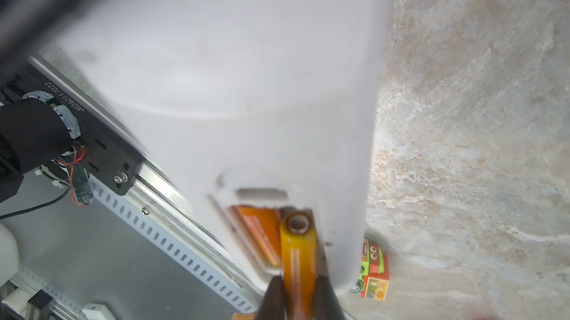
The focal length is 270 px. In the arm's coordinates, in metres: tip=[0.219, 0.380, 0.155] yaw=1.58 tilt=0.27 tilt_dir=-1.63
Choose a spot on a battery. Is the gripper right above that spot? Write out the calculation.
Battery: at (305, 249)
Going straight down, the gripper lands at: (344, 126)
Error right in the image ≈ 0.004 m
Error up in the image ≈ 0.029 m, after correcting for the viewing angle (in raw pixels, the point is below the landing spot)
Image right, in the arm's axes = (cos(yaw), sin(yaw)) = (cos(1.58), sin(1.58)) = (-0.009, 1.000)
Image up, in the arm's axes = (-sin(yaw), cos(yaw)) = (-1.000, -0.009)
Move = error right × image right + error up × image up = 0.004 × (-0.009, 1.000) + 0.029 × (-1.000, -0.009) = (-0.029, 0.004) m
Target = tip + move = (0.219, 0.380) + (-0.029, 0.004) = (0.190, 0.384) m
Length of the move = √((-0.029)² + 0.004²) = 0.029 m
Lined up (within 0.02 m)? 0.029 ≥ 0.02, so no
